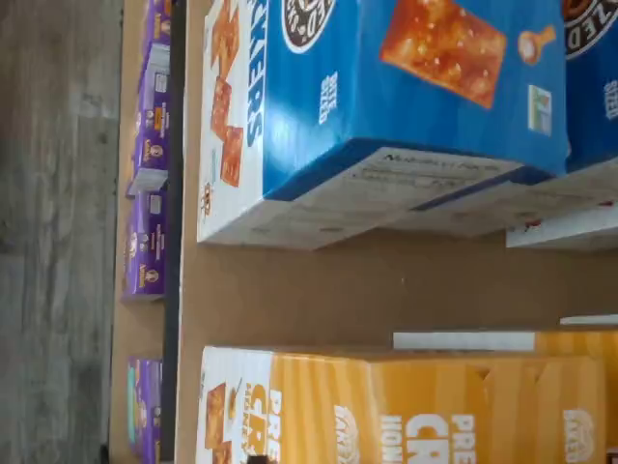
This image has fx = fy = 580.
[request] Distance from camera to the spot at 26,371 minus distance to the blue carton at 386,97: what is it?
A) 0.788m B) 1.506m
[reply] A
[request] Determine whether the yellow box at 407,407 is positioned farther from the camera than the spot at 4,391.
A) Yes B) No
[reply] B
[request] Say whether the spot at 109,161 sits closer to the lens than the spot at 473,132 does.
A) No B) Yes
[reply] A
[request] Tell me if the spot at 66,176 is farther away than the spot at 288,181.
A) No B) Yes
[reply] B
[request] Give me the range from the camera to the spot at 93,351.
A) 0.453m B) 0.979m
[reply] B
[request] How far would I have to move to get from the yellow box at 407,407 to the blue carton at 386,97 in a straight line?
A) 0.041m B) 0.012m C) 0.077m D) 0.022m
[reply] C
